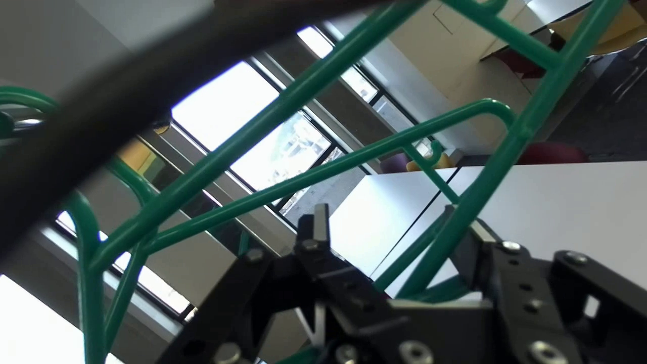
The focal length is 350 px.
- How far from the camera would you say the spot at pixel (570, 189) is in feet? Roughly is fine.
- 4 feet
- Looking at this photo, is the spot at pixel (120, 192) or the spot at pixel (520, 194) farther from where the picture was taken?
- the spot at pixel (120, 192)
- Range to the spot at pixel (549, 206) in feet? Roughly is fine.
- 4 feet
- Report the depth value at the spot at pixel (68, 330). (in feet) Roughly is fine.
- 10 feet
